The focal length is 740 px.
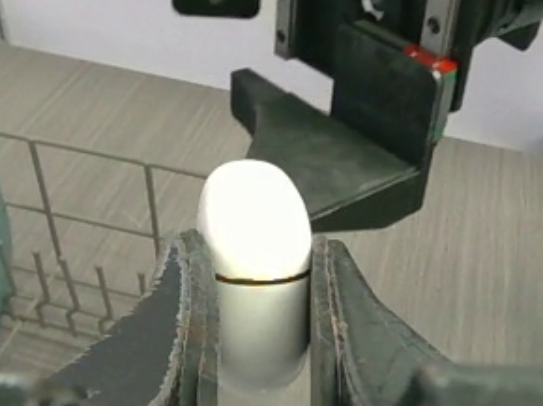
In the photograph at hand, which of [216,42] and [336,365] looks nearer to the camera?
[336,365]

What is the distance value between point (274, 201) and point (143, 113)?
692mm

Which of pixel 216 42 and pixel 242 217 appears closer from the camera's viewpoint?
pixel 242 217

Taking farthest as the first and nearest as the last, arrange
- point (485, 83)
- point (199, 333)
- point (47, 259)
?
point (485, 83) → point (47, 259) → point (199, 333)

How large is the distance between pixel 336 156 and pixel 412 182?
0.095 feet

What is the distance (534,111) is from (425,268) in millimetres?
283

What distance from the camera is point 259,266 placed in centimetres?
13.6

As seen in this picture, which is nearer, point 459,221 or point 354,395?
point 354,395

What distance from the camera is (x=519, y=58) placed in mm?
788

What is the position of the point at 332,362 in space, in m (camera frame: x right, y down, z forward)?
(0.007, 0.018, 0.087)

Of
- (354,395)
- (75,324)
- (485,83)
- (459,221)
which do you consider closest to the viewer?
(354,395)

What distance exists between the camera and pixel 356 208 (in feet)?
0.809

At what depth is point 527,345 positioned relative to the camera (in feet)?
1.943

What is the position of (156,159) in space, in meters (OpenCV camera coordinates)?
(-0.117, -0.045, 0.753)

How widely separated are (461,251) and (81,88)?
0.465 meters

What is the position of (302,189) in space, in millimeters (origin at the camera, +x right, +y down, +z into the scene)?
(10, -5, 243)

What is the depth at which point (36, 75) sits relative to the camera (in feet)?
2.833

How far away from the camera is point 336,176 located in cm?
25.2

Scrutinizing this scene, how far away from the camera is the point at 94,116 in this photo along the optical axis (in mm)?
806

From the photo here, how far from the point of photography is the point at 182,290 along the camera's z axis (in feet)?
0.360

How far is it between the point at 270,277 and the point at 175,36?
78.6 cm

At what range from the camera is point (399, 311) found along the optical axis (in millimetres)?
614

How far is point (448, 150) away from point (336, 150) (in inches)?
21.59
